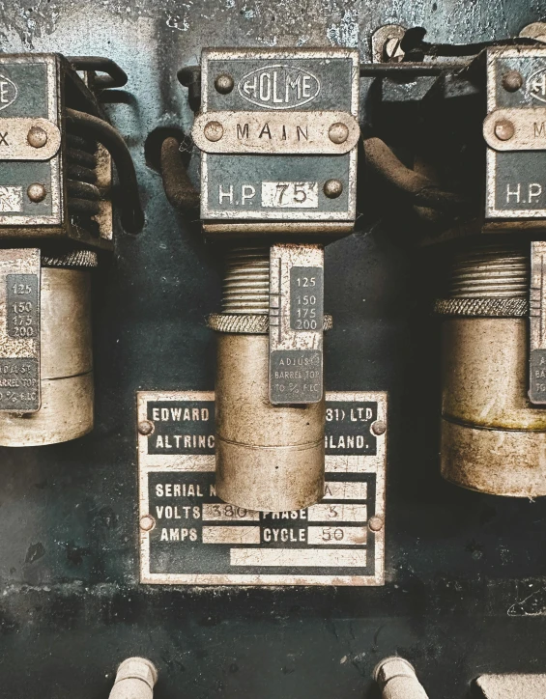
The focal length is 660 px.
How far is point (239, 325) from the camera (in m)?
0.24
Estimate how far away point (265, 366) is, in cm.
23.8
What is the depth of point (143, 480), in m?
0.29
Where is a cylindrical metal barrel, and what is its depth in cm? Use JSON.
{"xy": [246, 410], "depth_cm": 24.0}
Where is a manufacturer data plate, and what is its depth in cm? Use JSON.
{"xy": [249, 534], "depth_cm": 29.7}
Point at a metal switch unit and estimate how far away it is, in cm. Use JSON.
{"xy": [275, 254], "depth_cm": 23.2}
